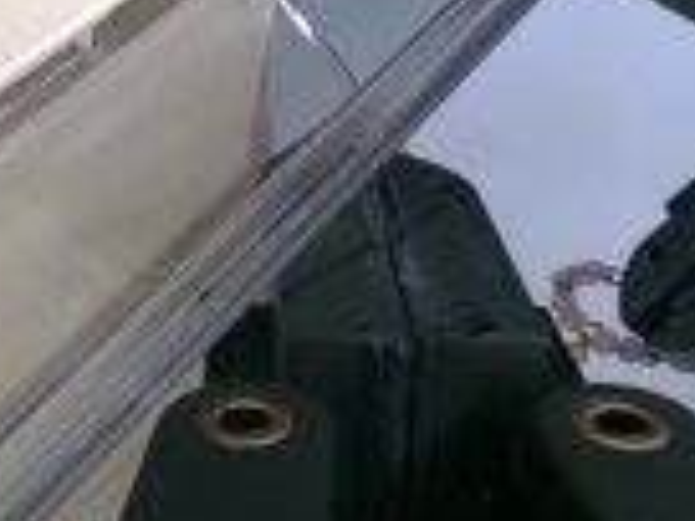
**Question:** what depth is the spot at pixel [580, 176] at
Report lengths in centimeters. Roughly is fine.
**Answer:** 53 centimeters.

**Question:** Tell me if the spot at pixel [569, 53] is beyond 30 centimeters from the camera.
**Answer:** Yes.

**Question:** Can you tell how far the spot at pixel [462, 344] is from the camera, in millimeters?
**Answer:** 84 millimeters.

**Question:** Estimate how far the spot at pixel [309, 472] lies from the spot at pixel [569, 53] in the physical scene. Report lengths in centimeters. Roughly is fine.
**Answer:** 54 centimeters.

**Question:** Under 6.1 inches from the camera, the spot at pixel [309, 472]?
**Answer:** Yes.

